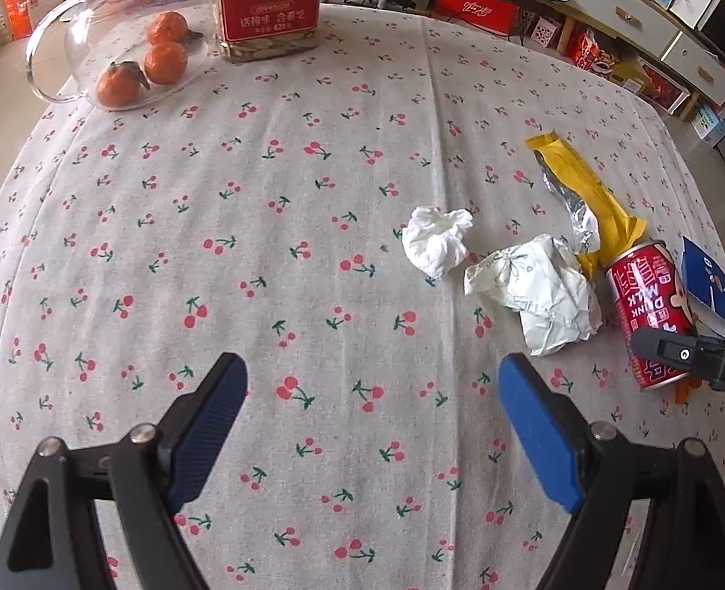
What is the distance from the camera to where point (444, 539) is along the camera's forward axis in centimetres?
15.2

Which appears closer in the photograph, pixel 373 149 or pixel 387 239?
pixel 387 239

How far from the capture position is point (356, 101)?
0.808ft

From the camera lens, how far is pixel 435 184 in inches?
8.86

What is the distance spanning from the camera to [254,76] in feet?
0.803

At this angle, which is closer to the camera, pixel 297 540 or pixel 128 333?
pixel 297 540

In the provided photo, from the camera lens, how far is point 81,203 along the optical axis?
188mm

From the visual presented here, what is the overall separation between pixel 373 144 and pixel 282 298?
124 millimetres

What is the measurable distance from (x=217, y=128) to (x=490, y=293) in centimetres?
20.9

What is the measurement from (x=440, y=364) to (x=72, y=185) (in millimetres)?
274

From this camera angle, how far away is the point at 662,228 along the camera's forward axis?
259 mm

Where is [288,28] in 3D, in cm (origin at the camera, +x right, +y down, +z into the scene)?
(-6.4, -21.8, 23.7)

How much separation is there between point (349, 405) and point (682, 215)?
15.37 inches

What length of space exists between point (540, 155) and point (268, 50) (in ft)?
0.797

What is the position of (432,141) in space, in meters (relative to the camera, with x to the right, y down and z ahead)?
(0.049, -0.108, 0.239)

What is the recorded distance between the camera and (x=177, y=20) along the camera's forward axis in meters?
0.232

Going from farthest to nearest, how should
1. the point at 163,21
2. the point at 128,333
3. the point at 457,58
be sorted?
the point at 457,58, the point at 163,21, the point at 128,333

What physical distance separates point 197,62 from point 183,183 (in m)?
0.142

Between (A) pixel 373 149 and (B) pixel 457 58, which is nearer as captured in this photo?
(A) pixel 373 149

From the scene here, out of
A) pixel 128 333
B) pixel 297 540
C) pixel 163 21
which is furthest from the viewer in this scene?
pixel 163 21

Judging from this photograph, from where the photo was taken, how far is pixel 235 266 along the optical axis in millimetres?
189

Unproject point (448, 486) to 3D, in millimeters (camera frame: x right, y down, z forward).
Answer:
(42, 98, 162)

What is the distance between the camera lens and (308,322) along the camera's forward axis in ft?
0.607
